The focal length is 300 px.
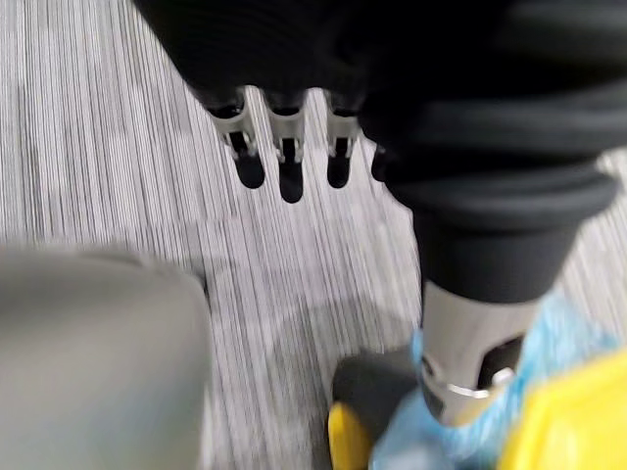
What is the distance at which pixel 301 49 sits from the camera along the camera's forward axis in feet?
0.20

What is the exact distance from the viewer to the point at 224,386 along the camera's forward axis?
50.3 cm

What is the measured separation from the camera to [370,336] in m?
0.61

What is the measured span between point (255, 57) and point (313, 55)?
0.052 ft

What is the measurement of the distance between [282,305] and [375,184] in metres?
0.35

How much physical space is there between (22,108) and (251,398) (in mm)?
613

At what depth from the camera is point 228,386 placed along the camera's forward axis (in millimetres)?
505

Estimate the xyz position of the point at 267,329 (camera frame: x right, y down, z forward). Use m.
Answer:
(-0.101, 0.159, 0.544)

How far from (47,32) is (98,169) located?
0.27 meters

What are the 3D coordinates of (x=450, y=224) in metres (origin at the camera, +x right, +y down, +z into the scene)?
(0.028, -0.004, 0.066)

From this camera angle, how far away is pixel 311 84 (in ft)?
0.23

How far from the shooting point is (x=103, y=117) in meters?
0.52

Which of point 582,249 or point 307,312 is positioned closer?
point 307,312

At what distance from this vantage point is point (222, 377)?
50.4 cm

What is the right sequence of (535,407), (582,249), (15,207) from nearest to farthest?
(535,407)
(15,207)
(582,249)

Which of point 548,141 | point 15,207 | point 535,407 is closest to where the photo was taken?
point 548,141

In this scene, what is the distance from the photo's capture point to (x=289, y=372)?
1.784 feet

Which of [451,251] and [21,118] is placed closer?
[451,251]

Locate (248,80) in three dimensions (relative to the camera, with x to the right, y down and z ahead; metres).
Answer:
(-0.020, -0.043, 0.079)

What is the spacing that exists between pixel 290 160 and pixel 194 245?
0.41 metres

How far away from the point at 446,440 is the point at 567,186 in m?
0.24

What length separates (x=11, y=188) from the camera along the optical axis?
450 mm

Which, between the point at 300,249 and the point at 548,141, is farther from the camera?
the point at 300,249
